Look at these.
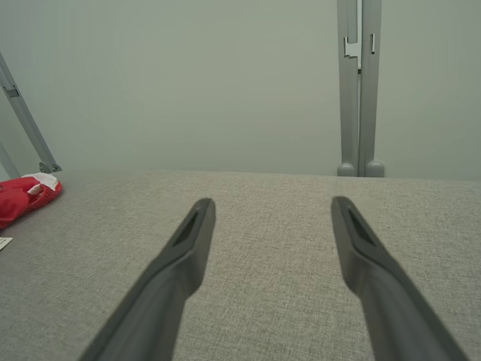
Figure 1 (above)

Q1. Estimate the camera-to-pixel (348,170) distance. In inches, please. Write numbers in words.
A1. Twenty-four inches.

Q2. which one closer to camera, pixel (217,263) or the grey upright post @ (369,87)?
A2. Pixel (217,263).

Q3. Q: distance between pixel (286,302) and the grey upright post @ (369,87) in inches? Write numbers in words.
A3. Nineteen inches.

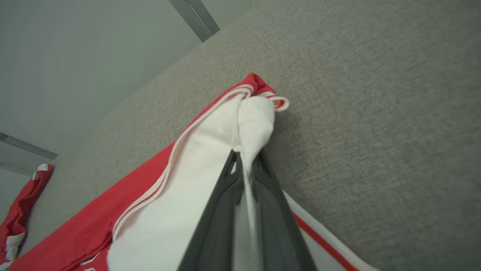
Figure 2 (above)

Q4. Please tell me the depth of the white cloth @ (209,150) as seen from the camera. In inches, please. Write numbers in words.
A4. Five inches.

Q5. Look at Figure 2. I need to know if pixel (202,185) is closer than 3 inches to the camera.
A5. Nope.

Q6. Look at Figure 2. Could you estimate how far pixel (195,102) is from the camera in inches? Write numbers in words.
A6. Eight inches.

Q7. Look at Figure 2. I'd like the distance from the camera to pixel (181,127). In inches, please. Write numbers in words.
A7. Eight inches.

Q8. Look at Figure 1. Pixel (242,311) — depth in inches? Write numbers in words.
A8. Eight inches.

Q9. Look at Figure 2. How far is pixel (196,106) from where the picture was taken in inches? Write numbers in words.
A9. Eight inches.

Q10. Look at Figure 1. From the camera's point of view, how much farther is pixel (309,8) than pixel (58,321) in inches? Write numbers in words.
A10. Eleven inches.

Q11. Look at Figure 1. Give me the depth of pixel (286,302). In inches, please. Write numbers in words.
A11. Eight inches.

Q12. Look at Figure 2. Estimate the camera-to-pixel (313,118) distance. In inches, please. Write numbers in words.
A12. Five inches.

